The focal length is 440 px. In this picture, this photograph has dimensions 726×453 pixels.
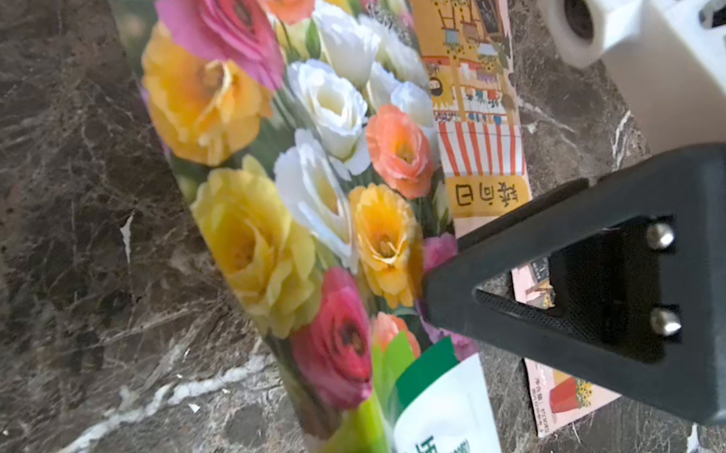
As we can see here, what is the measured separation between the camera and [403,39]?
0.14m

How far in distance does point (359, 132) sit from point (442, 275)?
4.7cm

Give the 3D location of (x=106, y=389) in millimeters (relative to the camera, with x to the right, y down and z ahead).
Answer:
(-92, 55, 157)

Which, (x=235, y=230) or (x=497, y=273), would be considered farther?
(x=497, y=273)

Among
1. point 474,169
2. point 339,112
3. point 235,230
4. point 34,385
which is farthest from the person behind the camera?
point 474,169

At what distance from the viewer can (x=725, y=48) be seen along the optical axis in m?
0.15

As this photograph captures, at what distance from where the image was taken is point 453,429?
0.12m

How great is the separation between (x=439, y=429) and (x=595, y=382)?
4.5cm

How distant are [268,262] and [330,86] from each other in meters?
0.05

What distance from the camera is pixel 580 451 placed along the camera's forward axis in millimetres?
270

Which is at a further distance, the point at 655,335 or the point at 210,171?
the point at 655,335

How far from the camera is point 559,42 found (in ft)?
0.55

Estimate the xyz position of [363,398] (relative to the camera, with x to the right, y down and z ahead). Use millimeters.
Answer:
(0, 30, 80)

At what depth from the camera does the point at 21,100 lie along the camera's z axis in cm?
16.1

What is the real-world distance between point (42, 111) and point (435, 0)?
217 mm

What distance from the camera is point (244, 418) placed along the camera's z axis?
0.579 ft

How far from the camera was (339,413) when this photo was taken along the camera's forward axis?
0.263 feet

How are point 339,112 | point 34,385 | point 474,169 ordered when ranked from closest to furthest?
point 339,112 → point 34,385 → point 474,169

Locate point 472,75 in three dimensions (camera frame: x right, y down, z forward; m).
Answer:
(0.069, -0.087, 0.277)

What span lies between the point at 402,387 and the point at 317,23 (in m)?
0.09

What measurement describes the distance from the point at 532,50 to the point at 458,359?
0.854 ft

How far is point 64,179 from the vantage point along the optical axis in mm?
163

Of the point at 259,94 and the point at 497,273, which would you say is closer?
the point at 259,94
